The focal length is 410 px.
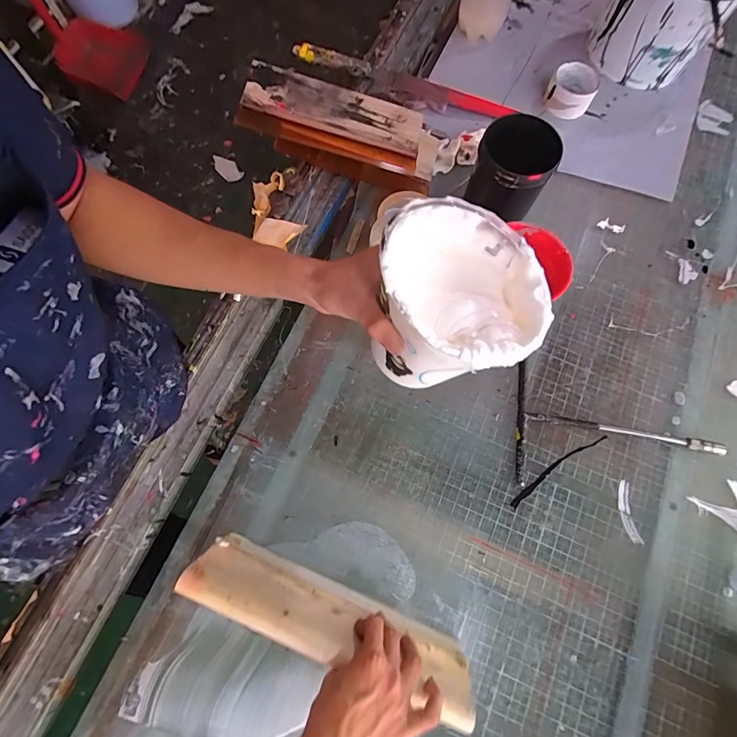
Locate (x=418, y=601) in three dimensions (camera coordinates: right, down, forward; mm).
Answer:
(63, 293, 513)

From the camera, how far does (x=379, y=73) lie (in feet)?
2.394

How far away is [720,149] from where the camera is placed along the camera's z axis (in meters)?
0.685

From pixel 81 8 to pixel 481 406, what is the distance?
2.248 metres

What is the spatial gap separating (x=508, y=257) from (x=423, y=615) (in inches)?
17.63

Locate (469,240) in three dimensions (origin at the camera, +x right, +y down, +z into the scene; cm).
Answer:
(7.3, -9.4, 29.5)

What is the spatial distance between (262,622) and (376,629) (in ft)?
0.371

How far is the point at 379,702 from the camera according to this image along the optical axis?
1.168ft

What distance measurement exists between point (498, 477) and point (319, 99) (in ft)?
2.065

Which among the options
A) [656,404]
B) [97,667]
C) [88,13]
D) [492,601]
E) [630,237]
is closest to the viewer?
[492,601]

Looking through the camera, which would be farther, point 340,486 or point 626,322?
point 626,322

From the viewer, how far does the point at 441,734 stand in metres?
0.477

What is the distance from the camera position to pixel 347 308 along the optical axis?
320 millimetres

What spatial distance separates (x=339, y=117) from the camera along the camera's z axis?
636 mm

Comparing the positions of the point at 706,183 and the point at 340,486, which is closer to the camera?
the point at 340,486

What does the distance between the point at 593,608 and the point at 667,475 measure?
206 mm

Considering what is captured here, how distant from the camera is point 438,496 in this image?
54.9 centimetres

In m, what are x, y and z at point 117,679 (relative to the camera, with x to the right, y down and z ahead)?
(-0.301, 0.372, 0.491)

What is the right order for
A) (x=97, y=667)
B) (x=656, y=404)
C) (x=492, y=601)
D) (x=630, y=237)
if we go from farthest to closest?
1. (x=97, y=667)
2. (x=630, y=237)
3. (x=656, y=404)
4. (x=492, y=601)

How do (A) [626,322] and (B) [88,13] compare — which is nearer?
(A) [626,322]

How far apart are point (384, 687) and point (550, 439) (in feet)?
1.197

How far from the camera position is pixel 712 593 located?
0.516 meters

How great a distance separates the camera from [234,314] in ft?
1.984
